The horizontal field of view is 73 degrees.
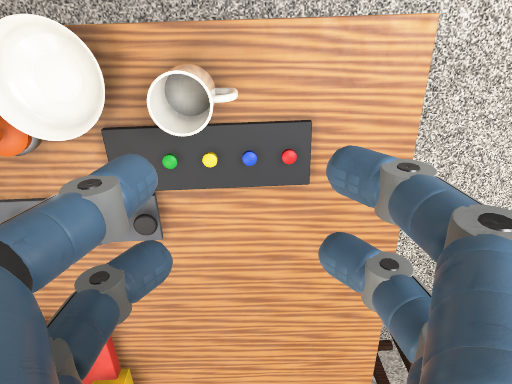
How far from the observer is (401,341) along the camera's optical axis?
10.3 cm

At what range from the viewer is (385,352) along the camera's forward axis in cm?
199.7

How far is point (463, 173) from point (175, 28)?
1.416m

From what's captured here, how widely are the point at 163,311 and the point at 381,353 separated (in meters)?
1.658

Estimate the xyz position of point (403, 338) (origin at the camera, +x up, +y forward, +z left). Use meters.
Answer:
(-0.043, 0.102, -0.043)

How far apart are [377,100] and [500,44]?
1.036 metres

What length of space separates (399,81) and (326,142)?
155 millimetres

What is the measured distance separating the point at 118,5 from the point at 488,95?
1404mm

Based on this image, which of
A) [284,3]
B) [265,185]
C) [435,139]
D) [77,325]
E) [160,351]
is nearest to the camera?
[77,325]

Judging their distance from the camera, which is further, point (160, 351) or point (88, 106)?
point (160, 351)

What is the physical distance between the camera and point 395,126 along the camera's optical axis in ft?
2.032

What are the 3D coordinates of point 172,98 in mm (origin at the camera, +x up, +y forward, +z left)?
(155, 577, 139)

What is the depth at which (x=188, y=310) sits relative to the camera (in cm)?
79.7

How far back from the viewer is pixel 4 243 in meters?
0.076

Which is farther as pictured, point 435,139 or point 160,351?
point 435,139

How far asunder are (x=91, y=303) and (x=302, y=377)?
3.091 feet

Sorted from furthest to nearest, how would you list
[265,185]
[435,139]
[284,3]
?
1. [435,139]
2. [284,3]
3. [265,185]

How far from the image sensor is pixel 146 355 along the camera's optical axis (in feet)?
2.815

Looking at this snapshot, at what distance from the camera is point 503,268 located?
0.061 meters

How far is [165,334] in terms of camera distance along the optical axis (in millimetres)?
828

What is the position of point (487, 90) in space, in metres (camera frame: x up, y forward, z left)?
(0.393, 1.347, -0.896)

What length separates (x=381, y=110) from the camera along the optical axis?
605mm

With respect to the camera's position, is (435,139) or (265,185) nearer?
(265,185)
